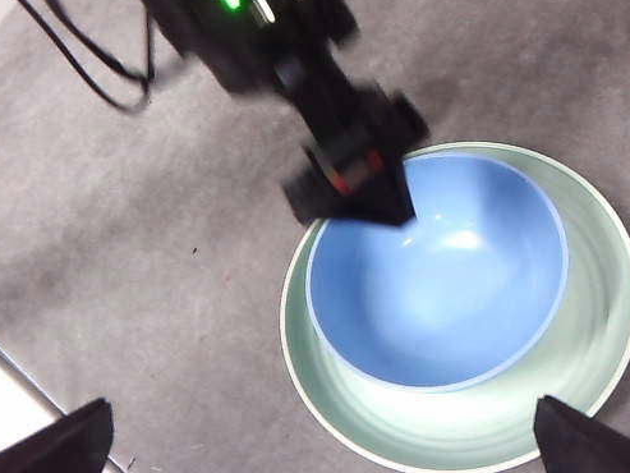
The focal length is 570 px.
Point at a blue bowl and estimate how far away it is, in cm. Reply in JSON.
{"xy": [431, 304], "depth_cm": 34.6}
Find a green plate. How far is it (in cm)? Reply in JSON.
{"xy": [464, 432], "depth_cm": 30.6}
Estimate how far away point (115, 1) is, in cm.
62.0
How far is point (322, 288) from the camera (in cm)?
32.5
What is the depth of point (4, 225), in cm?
53.5
